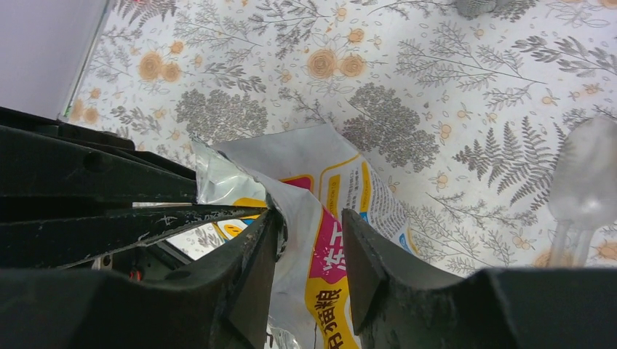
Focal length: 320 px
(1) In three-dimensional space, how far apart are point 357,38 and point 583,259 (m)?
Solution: about 0.36 m
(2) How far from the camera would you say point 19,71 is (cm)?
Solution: about 52 cm
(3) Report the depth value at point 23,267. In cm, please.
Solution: about 10 cm
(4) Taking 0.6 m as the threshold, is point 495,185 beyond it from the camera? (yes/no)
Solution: no
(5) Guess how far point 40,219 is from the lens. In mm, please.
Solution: about 106 mm
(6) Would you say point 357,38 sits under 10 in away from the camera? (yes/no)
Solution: no
